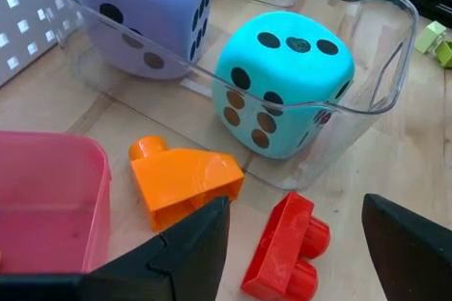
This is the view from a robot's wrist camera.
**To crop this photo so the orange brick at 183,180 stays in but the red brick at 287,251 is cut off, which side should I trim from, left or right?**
right

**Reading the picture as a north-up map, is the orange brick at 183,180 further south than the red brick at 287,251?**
no

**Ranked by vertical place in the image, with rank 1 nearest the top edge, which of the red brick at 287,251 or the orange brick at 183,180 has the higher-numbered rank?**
the red brick

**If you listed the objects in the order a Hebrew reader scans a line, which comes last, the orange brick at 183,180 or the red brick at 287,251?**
the orange brick

